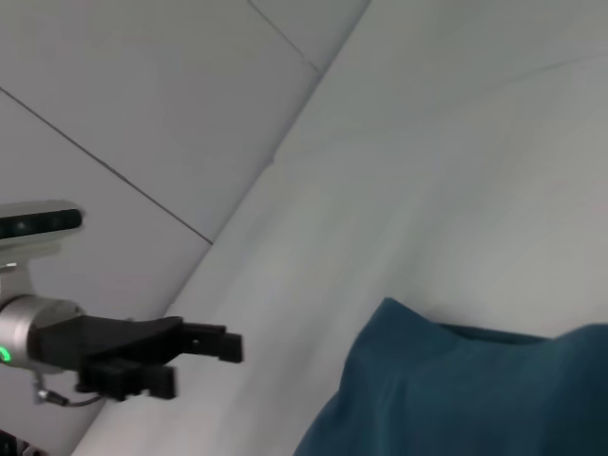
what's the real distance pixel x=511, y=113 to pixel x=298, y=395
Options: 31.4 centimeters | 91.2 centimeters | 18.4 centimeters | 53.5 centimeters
31.4 centimeters
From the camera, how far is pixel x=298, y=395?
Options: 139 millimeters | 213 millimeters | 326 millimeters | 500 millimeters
500 millimeters
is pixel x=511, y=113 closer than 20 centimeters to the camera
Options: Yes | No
No
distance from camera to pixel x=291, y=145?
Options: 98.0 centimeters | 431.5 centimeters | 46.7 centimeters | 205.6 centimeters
98.0 centimeters
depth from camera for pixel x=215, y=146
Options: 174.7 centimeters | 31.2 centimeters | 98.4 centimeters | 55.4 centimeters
98.4 centimeters
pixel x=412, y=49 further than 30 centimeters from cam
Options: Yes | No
Yes
